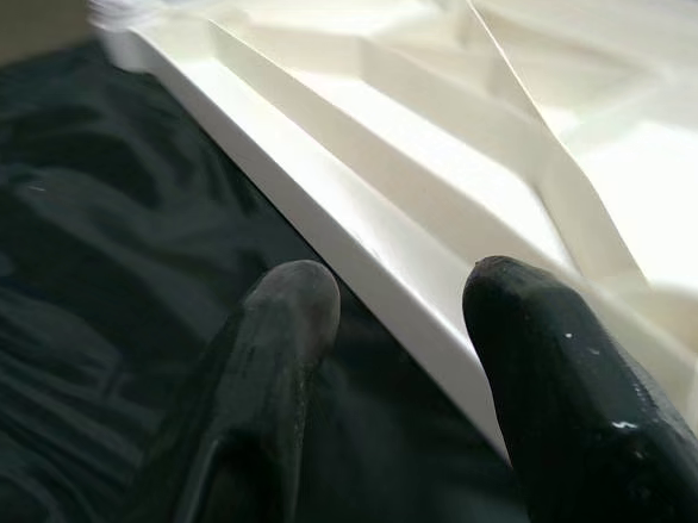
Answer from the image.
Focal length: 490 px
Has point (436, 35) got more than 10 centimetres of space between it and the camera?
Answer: yes
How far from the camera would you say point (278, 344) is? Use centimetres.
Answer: 6.7 centimetres or so.
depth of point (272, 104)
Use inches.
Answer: 10.9 inches or so.
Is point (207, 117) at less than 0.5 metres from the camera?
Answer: yes
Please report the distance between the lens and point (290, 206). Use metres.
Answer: Close to 0.211 metres.
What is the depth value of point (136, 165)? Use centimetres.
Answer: It's about 24.7 centimetres away.
